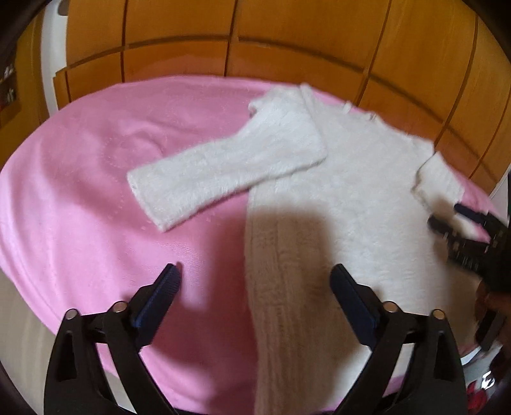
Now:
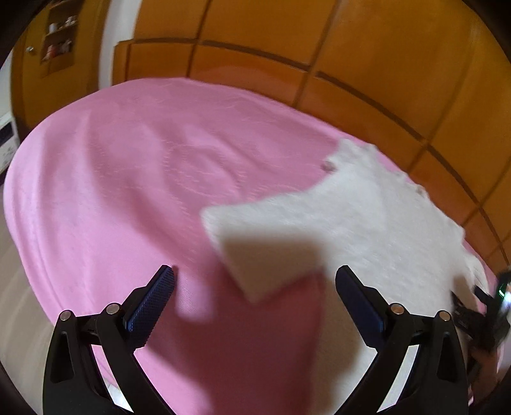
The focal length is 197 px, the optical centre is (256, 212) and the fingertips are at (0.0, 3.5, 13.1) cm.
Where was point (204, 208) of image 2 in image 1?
[128, 173]
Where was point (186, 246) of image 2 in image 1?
[115, 204]
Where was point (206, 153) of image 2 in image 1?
[136, 136]
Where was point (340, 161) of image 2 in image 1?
[263, 102]
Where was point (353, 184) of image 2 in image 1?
[277, 119]
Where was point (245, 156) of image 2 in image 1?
[171, 127]
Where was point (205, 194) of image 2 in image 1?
[134, 166]
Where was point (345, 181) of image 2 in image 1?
[268, 118]
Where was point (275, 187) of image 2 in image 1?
[198, 142]
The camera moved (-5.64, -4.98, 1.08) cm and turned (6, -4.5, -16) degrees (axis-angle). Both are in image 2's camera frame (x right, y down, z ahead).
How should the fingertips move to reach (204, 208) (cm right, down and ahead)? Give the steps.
In image 1: (128, 173)
Lens distortion: too large to triangulate
Estimated depth ≈ 17.9 cm
Right of the camera = (x − centre x) × depth ÷ focal length = (204 − 256) × 17.9 ÷ 197 = -4.7 cm
Down from the camera = (y − centre y) × depth ÷ focal length = (208 − 212) × 17.9 ÷ 197 = -0.4 cm
Offset = (right, down, depth) − fingertips = (-4.7, -0.4, 17.9) − (0.0, 3.5, 13.1) = (-4.7, -3.9, 4.8) cm
Is that point where the fingertips would close? no
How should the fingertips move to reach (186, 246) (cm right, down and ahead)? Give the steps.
In image 1: (115, 204)
Lens distortion: too large to triangulate
Estimated depth ≈ 15.0 cm
Right of the camera ≈ -5.6 cm
Down from the camera ≈ 2.7 cm
Offset = (right, down, depth) − fingertips = (-5.6, 2.7, 15.0) − (0.0, 3.5, 13.1) = (-5.6, -0.8, 1.9) cm
Is that point where the fingertips would close? no
